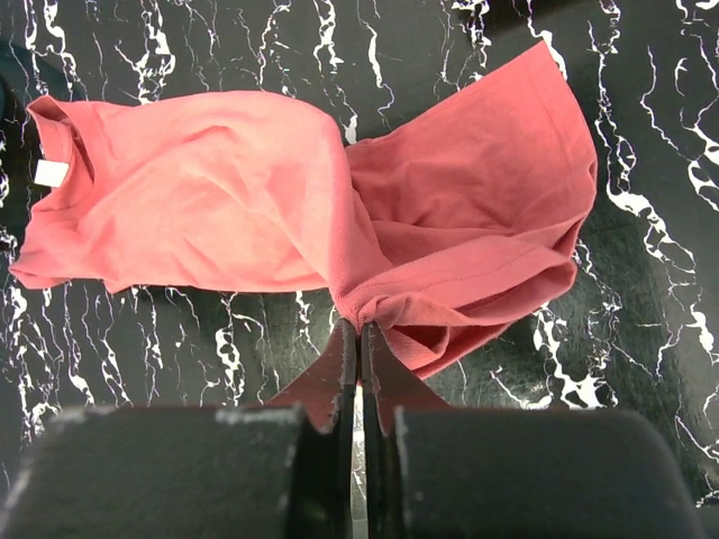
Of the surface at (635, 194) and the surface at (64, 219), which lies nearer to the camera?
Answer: The surface at (635, 194).
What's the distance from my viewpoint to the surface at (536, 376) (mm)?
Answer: Approximately 358 mm.
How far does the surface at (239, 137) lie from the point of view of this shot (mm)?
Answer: Approximately 384 mm.
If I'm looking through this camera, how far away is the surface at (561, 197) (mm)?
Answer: Approximately 330 mm.
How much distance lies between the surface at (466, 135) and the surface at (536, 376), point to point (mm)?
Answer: Approximately 205 mm.
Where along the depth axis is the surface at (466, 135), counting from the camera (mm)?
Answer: Approximately 355 mm.
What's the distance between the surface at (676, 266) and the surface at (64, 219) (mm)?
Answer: Approximately 573 mm.
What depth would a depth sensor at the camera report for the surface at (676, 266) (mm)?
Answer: Approximately 325 mm.
